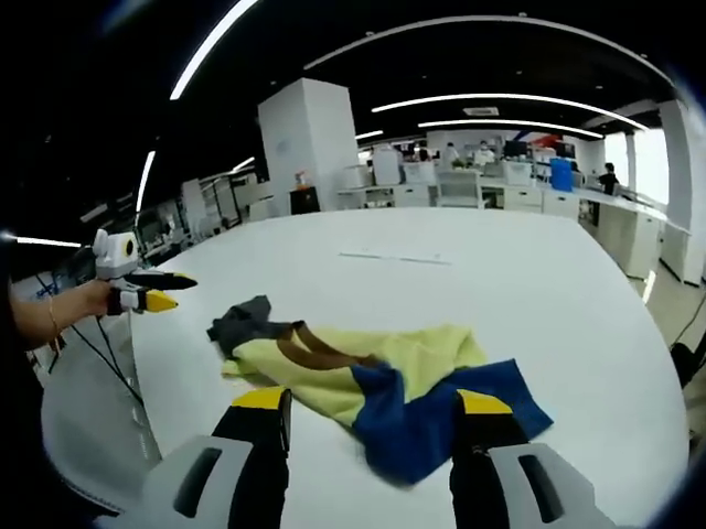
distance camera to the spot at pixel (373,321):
0.333 m
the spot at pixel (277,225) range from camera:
1.241 m
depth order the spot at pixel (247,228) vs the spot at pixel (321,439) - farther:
the spot at pixel (247,228)
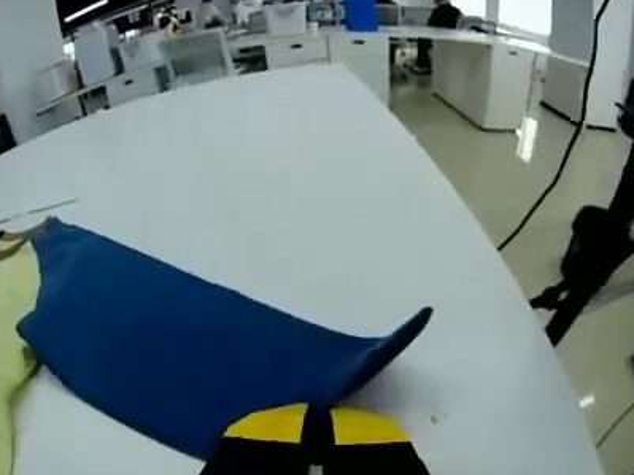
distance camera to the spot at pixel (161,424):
0.146 m
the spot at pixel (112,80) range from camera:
1.858 m
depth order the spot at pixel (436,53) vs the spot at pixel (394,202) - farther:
the spot at pixel (436,53)
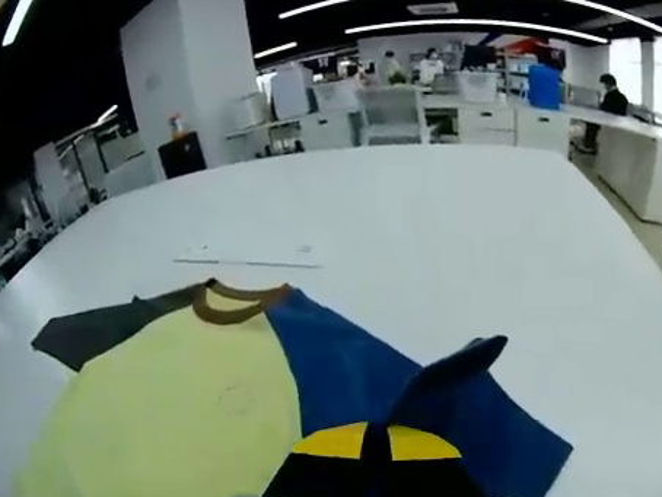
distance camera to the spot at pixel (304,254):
0.407 m
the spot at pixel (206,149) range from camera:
2.671 m
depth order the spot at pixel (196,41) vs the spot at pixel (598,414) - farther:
the spot at pixel (196,41)
